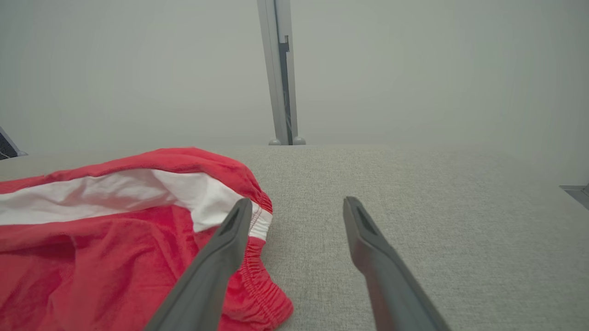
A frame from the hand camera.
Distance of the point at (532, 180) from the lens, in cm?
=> 27.4 cm
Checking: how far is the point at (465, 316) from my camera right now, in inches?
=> 5.9 in
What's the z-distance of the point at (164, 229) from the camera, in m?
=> 0.158 m
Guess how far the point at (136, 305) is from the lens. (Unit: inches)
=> 5.5 in
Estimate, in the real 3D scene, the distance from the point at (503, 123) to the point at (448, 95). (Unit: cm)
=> 18.1 cm
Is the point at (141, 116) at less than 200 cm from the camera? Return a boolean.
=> true
